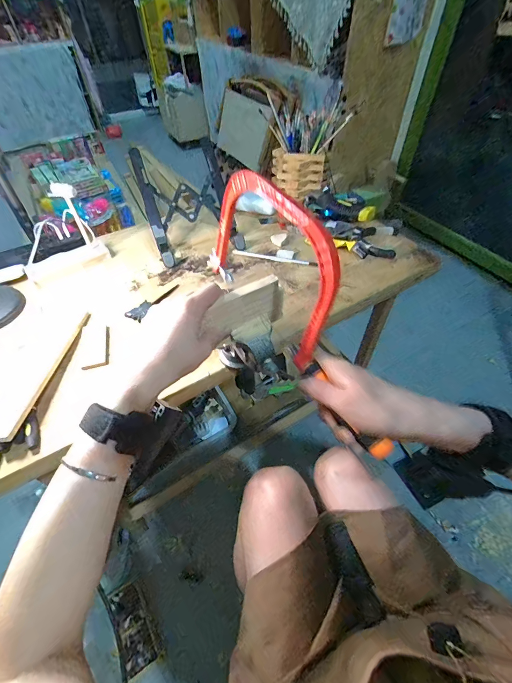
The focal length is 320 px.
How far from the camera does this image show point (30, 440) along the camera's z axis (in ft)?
1.246

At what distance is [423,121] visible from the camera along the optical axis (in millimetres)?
1502

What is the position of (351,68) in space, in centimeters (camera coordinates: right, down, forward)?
(35.3, -100.4, 117.0)

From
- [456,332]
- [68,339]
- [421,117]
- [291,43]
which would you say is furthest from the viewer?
[421,117]

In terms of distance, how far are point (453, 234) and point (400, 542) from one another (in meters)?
1.689

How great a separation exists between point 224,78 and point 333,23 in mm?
941

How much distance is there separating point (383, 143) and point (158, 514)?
1.700 m

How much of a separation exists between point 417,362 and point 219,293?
0.620 metres

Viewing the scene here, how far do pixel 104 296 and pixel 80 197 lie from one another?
118.1 centimetres

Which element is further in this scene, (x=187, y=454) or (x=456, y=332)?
(x=187, y=454)

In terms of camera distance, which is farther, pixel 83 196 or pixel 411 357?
pixel 83 196

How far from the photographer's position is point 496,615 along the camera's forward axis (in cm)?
24.3

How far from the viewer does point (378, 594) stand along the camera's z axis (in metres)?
0.441

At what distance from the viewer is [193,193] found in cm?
63.8

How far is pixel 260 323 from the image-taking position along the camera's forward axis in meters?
0.376

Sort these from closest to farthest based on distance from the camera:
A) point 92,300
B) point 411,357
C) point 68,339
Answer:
point 68,339 → point 92,300 → point 411,357

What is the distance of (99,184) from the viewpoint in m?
1.493

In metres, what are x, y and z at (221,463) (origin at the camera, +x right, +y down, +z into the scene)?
(-0.105, 0.371, 0.964)

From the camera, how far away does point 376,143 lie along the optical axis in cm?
139.9

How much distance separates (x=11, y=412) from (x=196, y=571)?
692 millimetres

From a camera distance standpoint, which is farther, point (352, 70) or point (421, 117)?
point (421, 117)

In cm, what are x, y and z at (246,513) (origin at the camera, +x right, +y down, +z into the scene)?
(-1.5, 26.2, 48.4)

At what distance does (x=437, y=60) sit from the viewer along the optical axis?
1225 mm
